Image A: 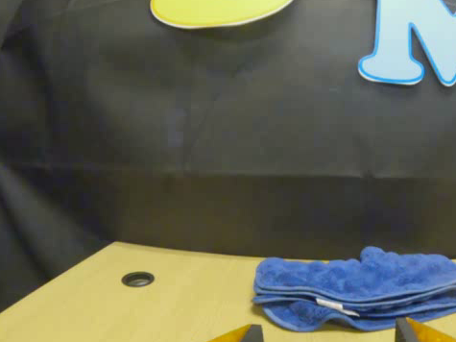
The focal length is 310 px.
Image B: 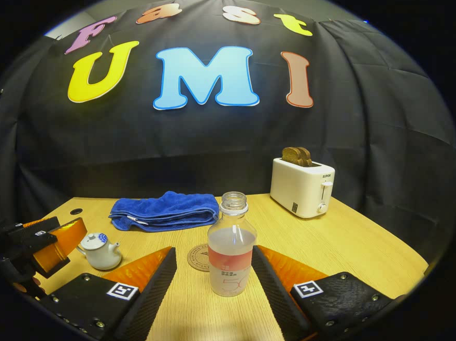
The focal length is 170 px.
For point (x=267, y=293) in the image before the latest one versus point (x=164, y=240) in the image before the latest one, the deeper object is point (x=164, y=240) in the image before the latest one.
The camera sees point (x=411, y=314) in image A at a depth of 0.313 m.
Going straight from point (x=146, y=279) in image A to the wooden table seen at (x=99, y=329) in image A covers 0.174 m.
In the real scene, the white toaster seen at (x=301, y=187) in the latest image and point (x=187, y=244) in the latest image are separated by 0.349 m, point to point.
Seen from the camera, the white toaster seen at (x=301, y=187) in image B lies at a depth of 0.441 m.
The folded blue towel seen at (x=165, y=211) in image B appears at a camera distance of 0.431 m.
